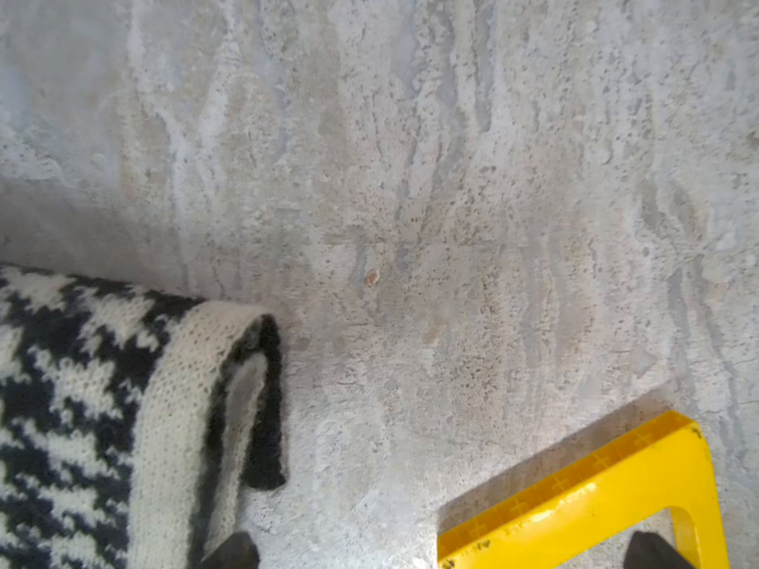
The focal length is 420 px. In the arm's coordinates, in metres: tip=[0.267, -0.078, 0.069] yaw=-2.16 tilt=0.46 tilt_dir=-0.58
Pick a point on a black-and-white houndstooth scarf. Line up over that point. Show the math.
Black-and-white houndstooth scarf: pixel (58, 437)
Going straight down, the gripper lands at: (446, 451)
Offset right in the image ≈ -0.109 m
Offset up in the image ≈ 0.015 m
Image right, in the arm's axes = (cos(yaw), sin(yaw)) = (cos(-2.16), sin(-2.16)) = (-0.556, -0.831)
Image up, in the arm's axes = (-sin(yaw), cos(yaw)) = (0.831, -0.556)
Move = offset right × image right + offset up × image up = -0.109 × (-0.556, -0.831) + 0.015 × (0.831, -0.556) = (0.073, 0.082) m
Target = tip + move = (0.267, -0.078) + (0.073, 0.082) = (0.340, 0.004) m
Length of the move = √(0.073² + 0.082²) = 0.110 m
Lined up already (within 0.02 m)? 0.110 ≥ 0.02, so no
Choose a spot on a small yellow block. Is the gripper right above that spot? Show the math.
Small yellow block: pixel (649, 471)
Going straight down, the gripper lands at: (446, 451)
Offset right in the image ≈ 0.068 m
Offset up in the image ≈ -0.001 m
Image right, in the arm's axes = (cos(yaw), sin(yaw)) = (cos(-2.16), sin(-2.16)) = (-0.556, -0.831)
Image up, in the arm's axes = (-sin(yaw), cos(yaw)) = (0.831, -0.556)
Move = offset right × image right + offset up × image up = 0.068 × (-0.556, -0.831) + (-0.001) × (0.831, -0.556) = (-0.039, -0.056) m
Target = tip + move = (0.267, -0.078) + (-0.039, -0.056) = (0.228, -0.134) m
Length of the move = √((-0.039)² + (-0.056)²) = 0.068 m
Lined up (within 0.02 m)? 0.068 ≥ 0.02, so no
